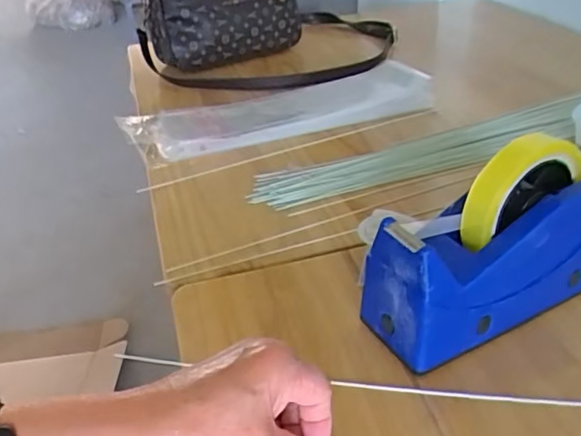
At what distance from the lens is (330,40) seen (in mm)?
1098

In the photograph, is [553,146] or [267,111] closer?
[553,146]

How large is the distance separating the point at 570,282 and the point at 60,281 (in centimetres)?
120.5

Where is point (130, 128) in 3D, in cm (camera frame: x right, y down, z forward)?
(-19.3, -10.8, 68.5)

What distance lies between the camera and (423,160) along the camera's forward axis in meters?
0.629

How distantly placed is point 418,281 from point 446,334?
4.9 cm

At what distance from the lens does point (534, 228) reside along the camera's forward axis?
37.4 cm

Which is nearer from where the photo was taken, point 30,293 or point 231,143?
point 231,143

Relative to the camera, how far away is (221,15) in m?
0.937

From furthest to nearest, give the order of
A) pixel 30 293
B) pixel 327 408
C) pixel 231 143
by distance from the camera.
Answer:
pixel 30 293 > pixel 231 143 > pixel 327 408

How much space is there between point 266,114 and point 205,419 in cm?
53.2

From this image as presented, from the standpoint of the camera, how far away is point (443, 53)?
1.236 m

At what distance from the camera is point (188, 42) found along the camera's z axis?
3.032 ft

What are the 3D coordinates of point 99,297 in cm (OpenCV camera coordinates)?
(-44.4, 18.4, 132.1)

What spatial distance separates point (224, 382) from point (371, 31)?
89.4 cm

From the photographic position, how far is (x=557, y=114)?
0.695 m

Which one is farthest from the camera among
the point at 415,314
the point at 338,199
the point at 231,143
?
the point at 231,143

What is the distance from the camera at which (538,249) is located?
0.385 meters

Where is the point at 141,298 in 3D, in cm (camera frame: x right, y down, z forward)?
(-33.6, 18.2, 128.0)

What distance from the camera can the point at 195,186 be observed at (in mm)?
634

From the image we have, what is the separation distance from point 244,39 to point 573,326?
0.711 m

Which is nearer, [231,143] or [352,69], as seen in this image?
[231,143]

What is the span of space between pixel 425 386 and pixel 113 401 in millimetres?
207
